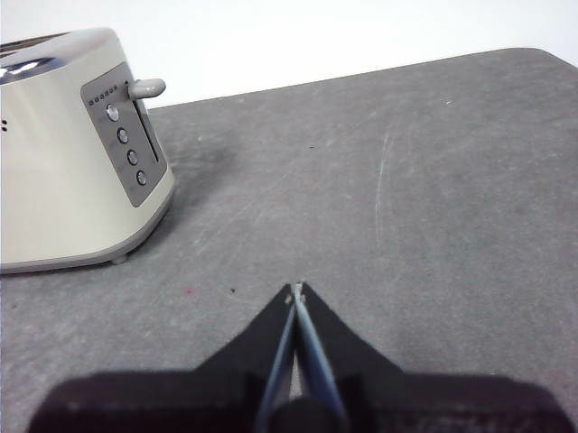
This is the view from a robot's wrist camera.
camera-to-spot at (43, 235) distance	0.34 m
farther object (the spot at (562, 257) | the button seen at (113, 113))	the button seen at (113, 113)
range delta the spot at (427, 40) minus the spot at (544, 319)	0.45 m
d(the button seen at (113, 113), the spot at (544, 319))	0.35 m
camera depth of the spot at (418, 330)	0.26 m
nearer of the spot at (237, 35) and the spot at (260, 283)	the spot at (260, 283)
